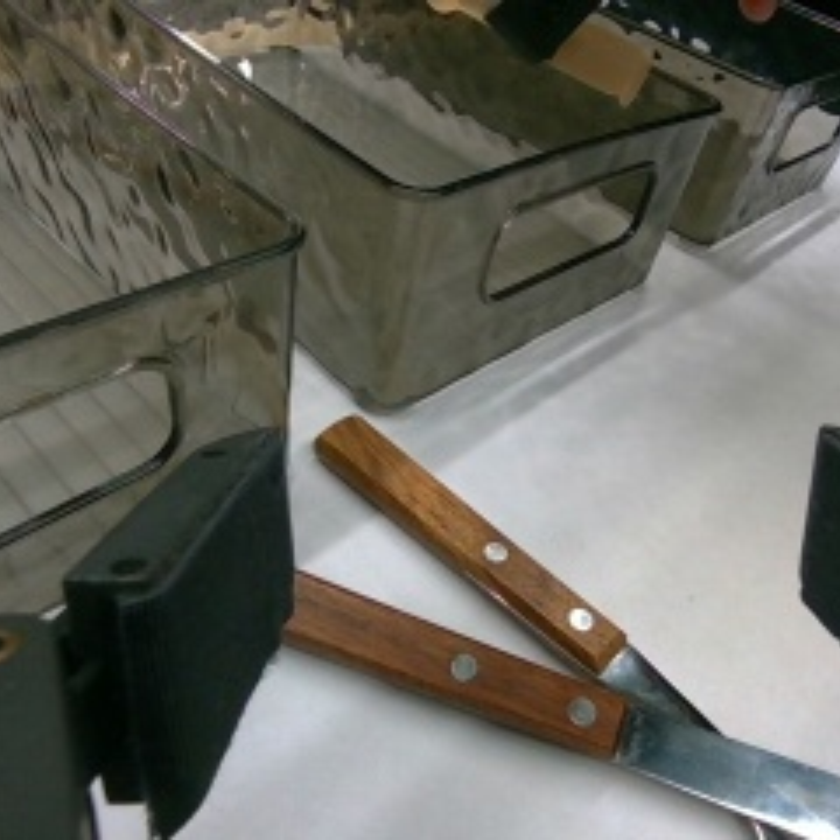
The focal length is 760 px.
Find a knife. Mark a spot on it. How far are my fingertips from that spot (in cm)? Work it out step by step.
Where the fingertips would meet: pixel (554, 471), depth ≈ 11.4 cm
Knife: pixel (344, 628), depth ≈ 16.8 cm
Ahead = object depth - fingertip depth = 16.8 - 11.4 = 5.4 cm
Right of the fingertips ≈ -4.2 cm
Down from the fingertips ≈ 3.9 cm
Distance = sqrt(ahead^2 + right^2 + down^2) = sqrt(5.4^2 + (-4.2)^2 + 3.9^2) = 7.9 cm
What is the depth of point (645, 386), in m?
0.27
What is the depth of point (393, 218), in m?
0.19
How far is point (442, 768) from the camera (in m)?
0.16
